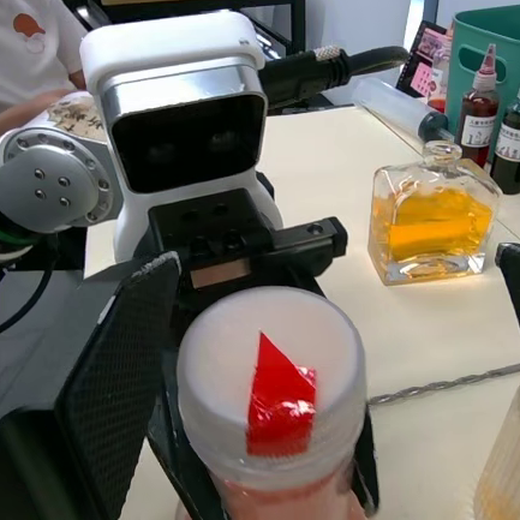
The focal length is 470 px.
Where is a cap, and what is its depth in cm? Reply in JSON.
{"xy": [269, 386], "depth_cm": 8.7}
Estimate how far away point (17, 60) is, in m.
0.928
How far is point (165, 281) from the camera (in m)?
0.092
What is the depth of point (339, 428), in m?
0.089
